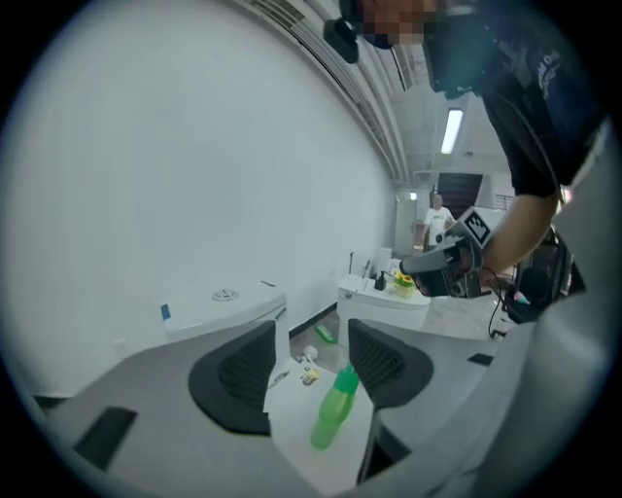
What distance separates the spot at 365,294 from the camera? Round it.
Answer:
1.4 m
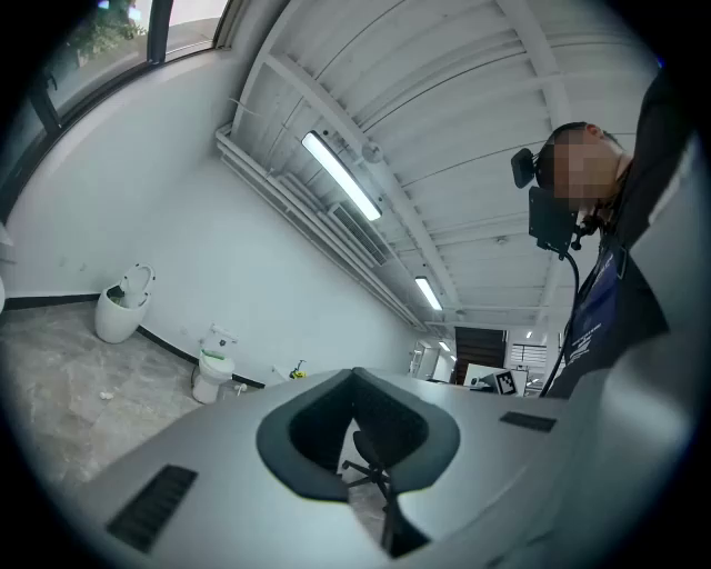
What distance separates the spot at 444,178 from the camera? Round it.
Answer:
2.2 m
